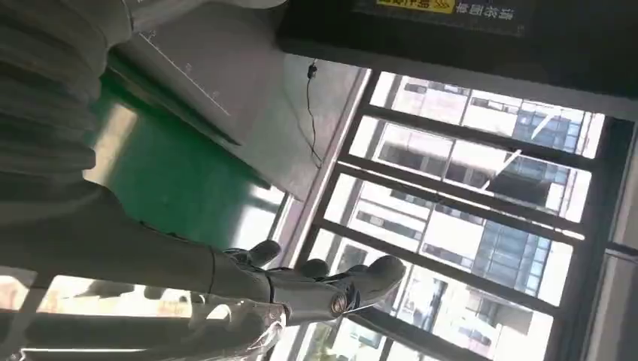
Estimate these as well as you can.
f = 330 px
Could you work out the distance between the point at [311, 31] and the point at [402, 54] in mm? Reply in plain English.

The vector from the point at [311, 31] to the point at [402, 54] has a length of 124 millimeters.

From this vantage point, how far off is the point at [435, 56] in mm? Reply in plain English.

From the viewpoint of this photo, the point at [435, 56] is 368 millimeters away.

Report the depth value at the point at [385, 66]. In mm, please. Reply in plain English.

The distance from the camera to the point at [385, 66] is 407 millimeters.

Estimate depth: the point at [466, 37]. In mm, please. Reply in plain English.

From the lens, the point at [466, 37] is about 358 millimeters away.

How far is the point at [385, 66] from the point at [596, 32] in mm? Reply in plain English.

The estimated distance from the point at [596, 32] to the point at [385, 66] is 208 millimeters.

